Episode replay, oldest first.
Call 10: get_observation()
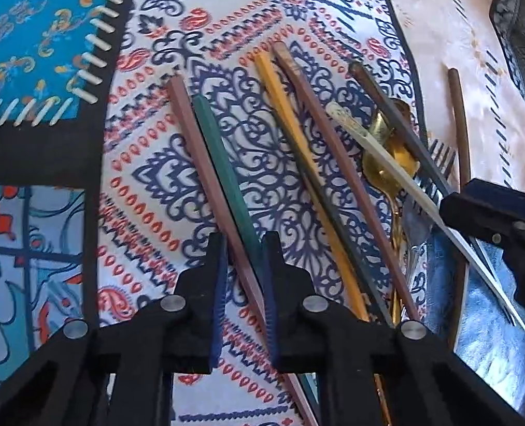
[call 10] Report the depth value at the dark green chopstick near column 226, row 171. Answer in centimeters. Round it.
13 cm.
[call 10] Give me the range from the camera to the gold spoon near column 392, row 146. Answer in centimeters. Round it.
15 cm.
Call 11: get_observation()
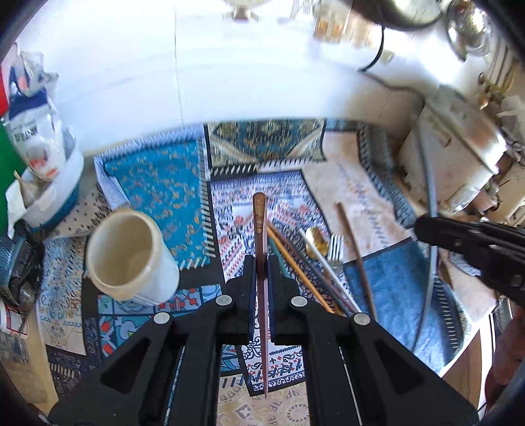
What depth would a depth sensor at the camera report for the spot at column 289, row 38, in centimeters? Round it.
23 cm.
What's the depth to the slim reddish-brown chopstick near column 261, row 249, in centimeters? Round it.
11 cm.
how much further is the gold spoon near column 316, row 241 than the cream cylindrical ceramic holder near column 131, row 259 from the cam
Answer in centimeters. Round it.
9 cm.
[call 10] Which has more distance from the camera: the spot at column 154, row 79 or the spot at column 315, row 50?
The spot at column 315, row 50.
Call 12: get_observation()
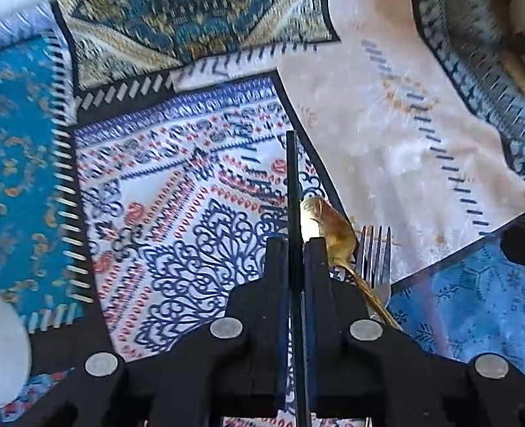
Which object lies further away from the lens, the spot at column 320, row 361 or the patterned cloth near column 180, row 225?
The patterned cloth near column 180, row 225.
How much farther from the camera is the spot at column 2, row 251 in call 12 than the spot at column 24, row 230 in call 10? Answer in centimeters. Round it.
14 cm.
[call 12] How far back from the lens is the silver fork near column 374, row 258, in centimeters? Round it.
26 cm.
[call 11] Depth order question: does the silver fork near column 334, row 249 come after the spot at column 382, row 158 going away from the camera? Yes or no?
No.
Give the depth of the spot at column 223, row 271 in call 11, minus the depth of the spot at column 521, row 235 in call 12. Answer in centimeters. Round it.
11 cm.
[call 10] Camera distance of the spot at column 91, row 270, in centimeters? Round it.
11 cm.
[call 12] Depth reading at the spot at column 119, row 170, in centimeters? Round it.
27 cm.
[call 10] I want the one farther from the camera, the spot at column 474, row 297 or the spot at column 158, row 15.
The spot at column 474, row 297.
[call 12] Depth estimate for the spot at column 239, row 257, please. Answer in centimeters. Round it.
26 cm.
